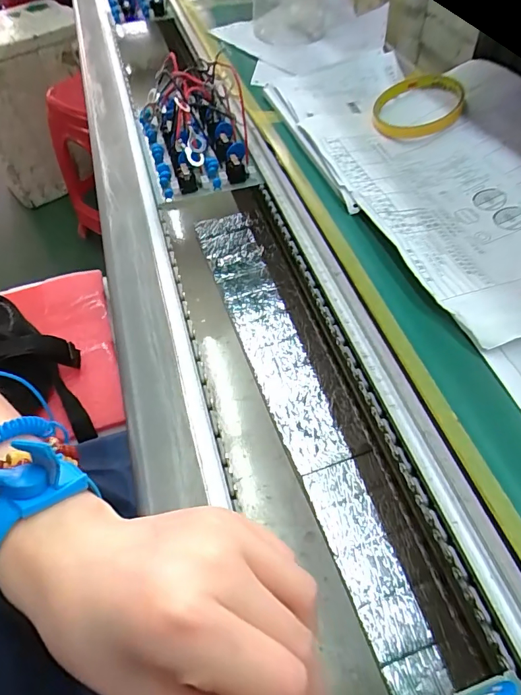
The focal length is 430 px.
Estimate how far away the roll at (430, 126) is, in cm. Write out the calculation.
Edges: (372, 107), (464, 106)
Real size: about 8.9 cm
Apparent size = sqrt((464 - 372)^2 + (107 - 106)^2) = 92 px
Distance = focal length * real size / apparent size = 430 * 8.9 / 92 = 41.6 cm
